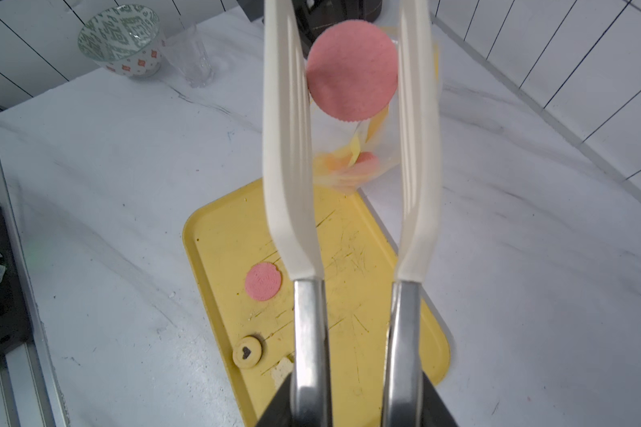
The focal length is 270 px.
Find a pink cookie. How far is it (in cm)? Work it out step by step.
Pixel: (262, 282)
Opposite edges: (244, 281), (281, 281)
Apparent size = 281 - 244 = 37 px
True size ≈ 4.4 cm
Distance from the camera = focal length × true size / apparent size = 270 × 4.4 / 37 = 32.1 cm
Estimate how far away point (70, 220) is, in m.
0.358
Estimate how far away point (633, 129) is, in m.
0.361
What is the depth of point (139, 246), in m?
0.346
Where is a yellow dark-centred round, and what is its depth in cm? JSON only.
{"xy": [246, 352], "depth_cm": 29.3}
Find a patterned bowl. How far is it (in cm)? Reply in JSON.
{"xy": [119, 40], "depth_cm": 44.3}
